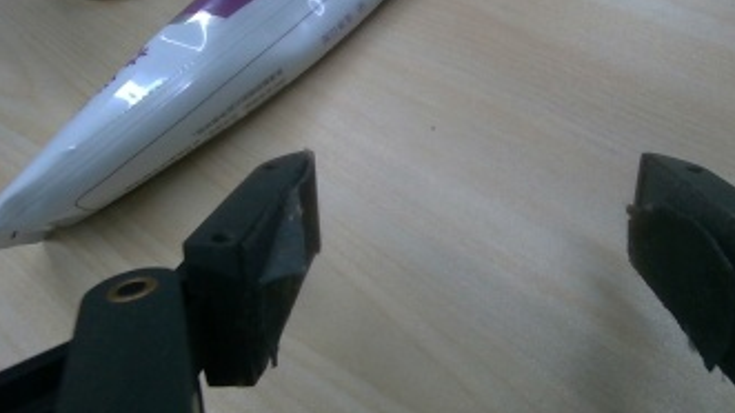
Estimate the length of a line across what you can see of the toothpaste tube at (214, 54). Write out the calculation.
True size ~ 3.1 cm
Edges: (180, 15), (257, 104)
Size in pixels = sqrt((257 - 180)**2 + (104 - 15)**2) = 118 px
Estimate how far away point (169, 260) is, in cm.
13.2
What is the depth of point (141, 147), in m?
0.12
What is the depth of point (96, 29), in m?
0.18
